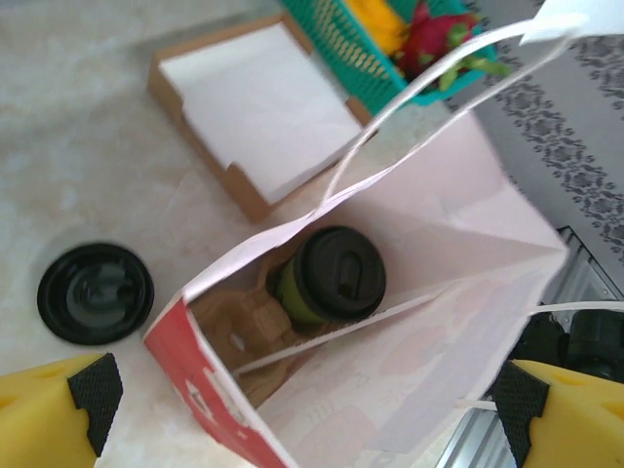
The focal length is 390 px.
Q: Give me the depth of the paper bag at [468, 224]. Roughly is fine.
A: 28 cm
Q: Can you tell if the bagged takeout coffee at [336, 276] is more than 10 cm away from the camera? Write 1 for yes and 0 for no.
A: 1
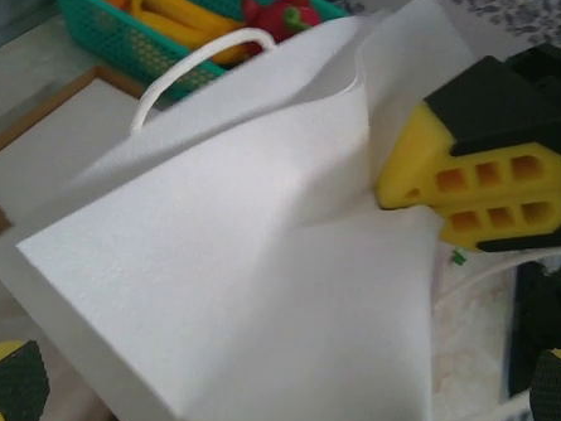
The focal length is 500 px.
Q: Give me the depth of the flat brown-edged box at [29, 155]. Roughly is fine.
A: 48 cm
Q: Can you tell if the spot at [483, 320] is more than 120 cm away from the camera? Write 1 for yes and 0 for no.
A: 0
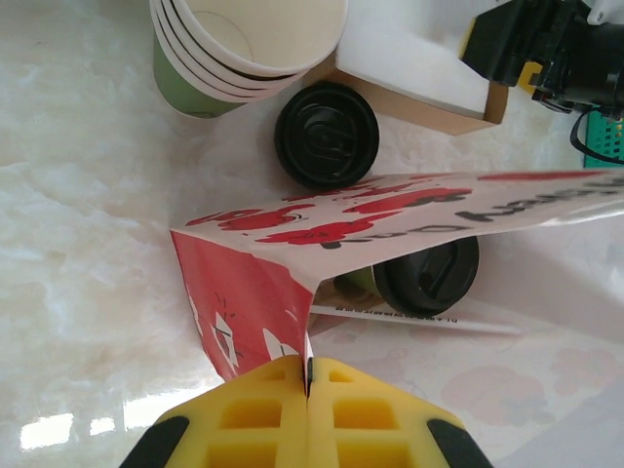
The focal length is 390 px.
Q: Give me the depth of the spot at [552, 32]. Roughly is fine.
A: 27 cm
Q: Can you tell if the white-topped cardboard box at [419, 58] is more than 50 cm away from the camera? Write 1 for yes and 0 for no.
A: 0
